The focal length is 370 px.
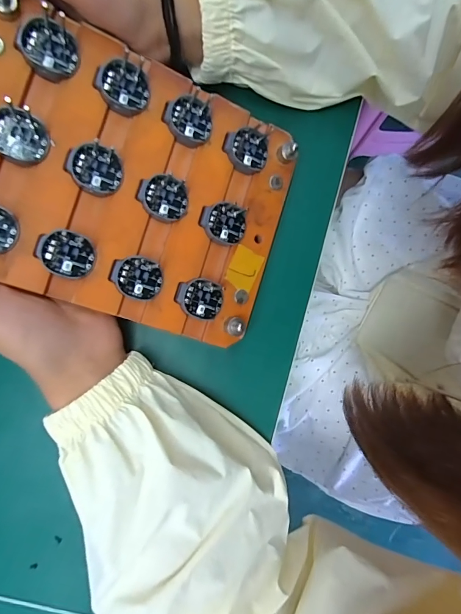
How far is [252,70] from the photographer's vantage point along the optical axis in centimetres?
24.1

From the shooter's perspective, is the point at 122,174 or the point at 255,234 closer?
the point at 122,174

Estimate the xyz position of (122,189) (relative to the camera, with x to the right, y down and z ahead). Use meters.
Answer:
(-0.063, -0.068, 0.214)

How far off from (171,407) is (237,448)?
5.1 cm

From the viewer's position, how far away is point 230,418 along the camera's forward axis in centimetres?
24.7

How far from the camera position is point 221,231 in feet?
0.77

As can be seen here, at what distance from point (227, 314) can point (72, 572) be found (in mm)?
198

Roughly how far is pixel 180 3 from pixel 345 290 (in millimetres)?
315

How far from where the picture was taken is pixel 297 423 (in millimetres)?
393

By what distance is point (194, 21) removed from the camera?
213 mm

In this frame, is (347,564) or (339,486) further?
(339,486)

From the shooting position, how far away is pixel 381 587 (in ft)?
0.68

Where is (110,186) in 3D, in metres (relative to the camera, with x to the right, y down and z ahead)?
(-0.068, -0.069, 0.211)

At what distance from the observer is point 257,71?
0.24 meters

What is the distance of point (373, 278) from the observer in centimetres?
42.2

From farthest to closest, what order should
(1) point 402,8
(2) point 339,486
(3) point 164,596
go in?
(2) point 339,486, (1) point 402,8, (3) point 164,596

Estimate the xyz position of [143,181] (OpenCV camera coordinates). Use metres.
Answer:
(-0.051, -0.074, 0.217)

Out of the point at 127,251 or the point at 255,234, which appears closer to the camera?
the point at 127,251

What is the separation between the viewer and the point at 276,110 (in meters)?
0.27

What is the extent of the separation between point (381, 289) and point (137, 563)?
0.33 meters

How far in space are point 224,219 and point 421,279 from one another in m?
0.24

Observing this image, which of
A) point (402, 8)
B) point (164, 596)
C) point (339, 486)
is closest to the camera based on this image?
point (164, 596)

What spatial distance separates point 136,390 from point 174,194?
11.9 centimetres
